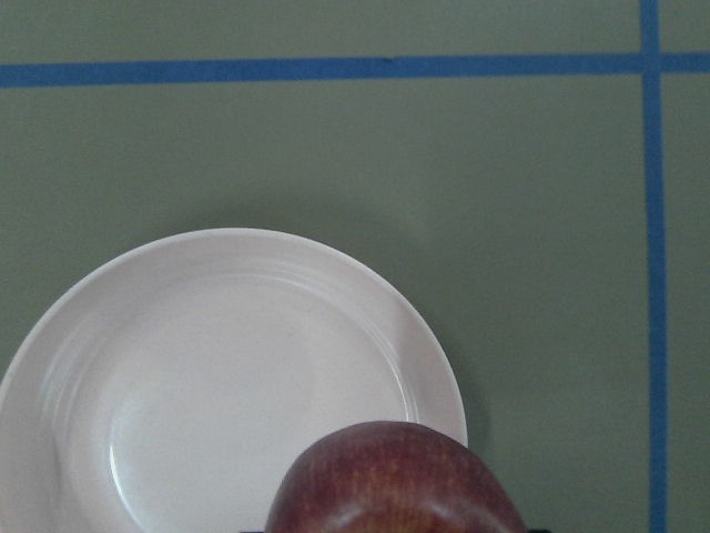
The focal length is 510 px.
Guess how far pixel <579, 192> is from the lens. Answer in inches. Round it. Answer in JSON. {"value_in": 10}
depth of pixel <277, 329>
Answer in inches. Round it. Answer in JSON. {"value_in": 9}
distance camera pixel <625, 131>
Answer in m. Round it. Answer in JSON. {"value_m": 0.26}
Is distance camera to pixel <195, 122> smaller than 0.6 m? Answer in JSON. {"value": true}
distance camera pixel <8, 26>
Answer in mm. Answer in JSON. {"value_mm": 227}
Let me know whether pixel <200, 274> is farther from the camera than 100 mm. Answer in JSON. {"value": true}
